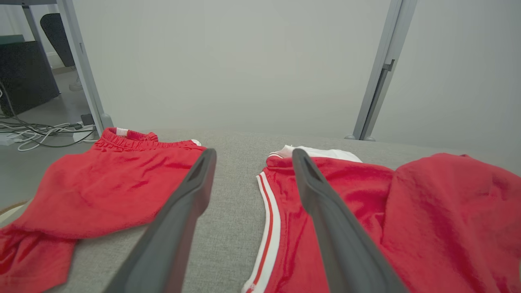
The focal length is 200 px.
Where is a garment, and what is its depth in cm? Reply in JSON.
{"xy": [107, 186], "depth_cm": 23.1}
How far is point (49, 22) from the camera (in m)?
1.259
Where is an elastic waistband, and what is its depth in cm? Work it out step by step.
Location: (145, 141)
Edge pixels: (101, 135), (182, 146)
Span in the image = sqrt((182 - 101)^2 + (146 - 135)^2) = 82 px
Real span ≈ 14.2 cm
Depth = focal length * real span / span in the image = 200 * 14.2 / 82 = 34.6 cm
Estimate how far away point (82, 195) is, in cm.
21.6
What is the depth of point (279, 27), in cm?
57.8
